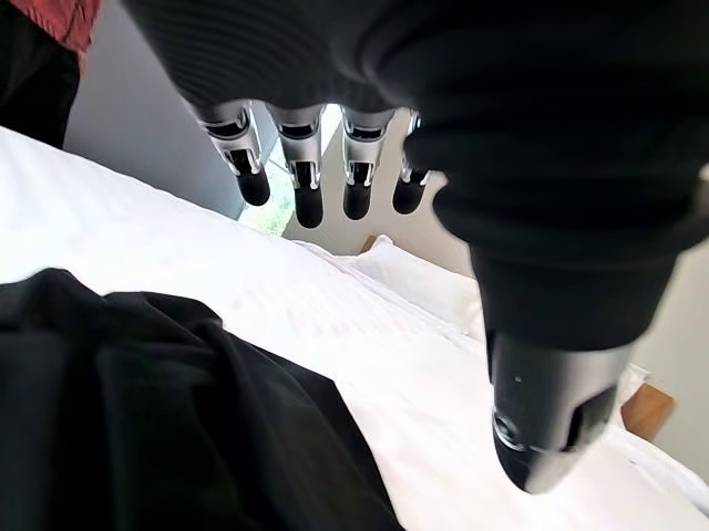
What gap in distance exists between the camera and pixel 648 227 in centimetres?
5.3

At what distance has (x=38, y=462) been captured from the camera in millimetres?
91

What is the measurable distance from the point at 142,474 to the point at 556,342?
11.3 cm

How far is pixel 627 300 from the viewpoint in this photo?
6.2 cm

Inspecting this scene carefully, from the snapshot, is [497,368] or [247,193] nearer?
[497,368]

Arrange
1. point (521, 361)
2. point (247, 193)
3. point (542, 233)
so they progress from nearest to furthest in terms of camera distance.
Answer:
point (542, 233), point (521, 361), point (247, 193)

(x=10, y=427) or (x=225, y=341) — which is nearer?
(x=10, y=427)

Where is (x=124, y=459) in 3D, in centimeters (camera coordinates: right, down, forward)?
(-6.8, 5.0, 10.0)

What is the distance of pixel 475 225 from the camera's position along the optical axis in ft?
0.21

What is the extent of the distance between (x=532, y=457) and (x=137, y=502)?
0.11 m

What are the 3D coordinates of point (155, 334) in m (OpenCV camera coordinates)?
(-0.086, 0.021, 0.146)

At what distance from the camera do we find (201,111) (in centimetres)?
11.7

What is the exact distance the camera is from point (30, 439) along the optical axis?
0.311 feet

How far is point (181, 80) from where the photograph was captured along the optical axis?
3.57 inches

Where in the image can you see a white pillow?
[421,281]

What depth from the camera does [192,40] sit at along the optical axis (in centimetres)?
7.6

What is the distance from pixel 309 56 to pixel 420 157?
0.03 metres

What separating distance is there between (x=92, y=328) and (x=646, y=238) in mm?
171
